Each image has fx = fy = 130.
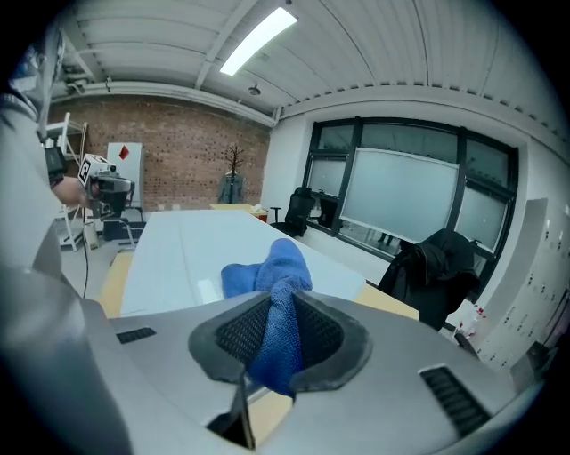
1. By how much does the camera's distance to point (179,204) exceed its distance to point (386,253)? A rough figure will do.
0.5 m
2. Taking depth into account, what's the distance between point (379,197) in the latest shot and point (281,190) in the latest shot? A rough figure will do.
2.0 m
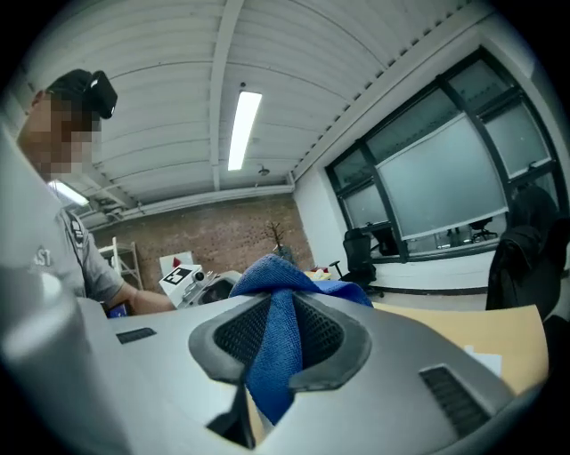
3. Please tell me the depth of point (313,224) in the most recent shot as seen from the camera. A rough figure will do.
3.2 m
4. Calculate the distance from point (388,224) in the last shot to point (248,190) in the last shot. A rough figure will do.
2.7 m
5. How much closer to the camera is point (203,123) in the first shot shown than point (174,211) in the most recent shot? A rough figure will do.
0.4 m
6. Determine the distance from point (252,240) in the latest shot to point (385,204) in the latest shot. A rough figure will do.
2.7 m
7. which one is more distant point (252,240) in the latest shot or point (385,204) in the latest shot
point (252,240) in the latest shot
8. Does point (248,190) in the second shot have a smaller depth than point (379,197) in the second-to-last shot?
no
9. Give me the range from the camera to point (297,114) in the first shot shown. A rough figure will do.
2.4 m
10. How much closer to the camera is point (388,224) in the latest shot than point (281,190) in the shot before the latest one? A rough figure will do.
1.1 m
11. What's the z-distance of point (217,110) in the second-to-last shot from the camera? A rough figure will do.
2.1 m
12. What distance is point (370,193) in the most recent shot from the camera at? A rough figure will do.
2.1 m
